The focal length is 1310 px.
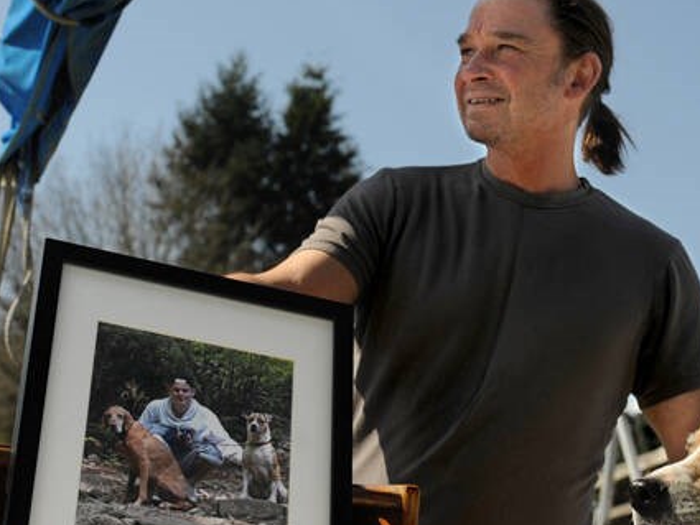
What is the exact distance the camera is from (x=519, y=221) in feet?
7.06

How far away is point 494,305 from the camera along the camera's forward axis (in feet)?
6.72

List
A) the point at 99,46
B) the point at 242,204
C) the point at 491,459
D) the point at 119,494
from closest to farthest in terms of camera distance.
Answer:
1. the point at 119,494
2. the point at 491,459
3. the point at 99,46
4. the point at 242,204

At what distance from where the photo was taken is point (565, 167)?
2.27 meters

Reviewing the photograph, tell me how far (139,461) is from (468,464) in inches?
29.8

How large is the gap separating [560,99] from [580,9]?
0.17 meters

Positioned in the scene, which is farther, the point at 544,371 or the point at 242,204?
the point at 242,204

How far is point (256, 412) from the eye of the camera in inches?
55.6

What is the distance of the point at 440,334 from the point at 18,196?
2195mm

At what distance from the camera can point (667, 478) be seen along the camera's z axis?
2.23 metres

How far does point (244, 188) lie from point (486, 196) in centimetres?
2636

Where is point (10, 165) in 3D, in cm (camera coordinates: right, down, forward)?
(-98, -28, 388)

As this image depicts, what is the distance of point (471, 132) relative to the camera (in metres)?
2.19

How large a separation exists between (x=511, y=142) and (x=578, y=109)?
0.65 feet

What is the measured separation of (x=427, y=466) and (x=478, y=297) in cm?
28

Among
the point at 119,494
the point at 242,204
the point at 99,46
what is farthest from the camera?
the point at 242,204

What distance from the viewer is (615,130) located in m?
2.51

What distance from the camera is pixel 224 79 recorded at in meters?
30.1

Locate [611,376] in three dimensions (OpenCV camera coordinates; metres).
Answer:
(0.42, 0.18, 2.09)

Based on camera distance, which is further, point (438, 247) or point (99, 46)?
point (99, 46)

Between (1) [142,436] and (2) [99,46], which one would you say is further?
(2) [99,46]

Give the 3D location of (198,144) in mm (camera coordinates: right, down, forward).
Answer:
(-3306, -2598, 28926)

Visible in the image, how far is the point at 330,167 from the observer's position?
29310mm
